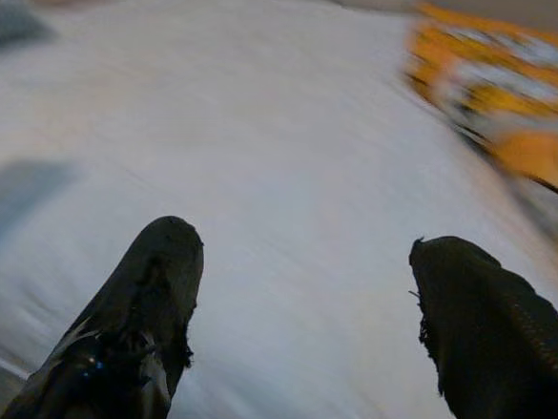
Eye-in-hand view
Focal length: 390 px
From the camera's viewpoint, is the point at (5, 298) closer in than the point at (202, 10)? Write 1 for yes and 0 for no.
1
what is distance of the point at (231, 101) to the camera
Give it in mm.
I'd say 572 mm.
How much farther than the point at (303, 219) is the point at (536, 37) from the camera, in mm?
It's 509 mm farther away.
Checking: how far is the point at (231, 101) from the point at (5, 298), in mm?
Roughly 372 mm in a straight line.
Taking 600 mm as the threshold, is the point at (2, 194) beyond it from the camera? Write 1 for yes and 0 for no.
0
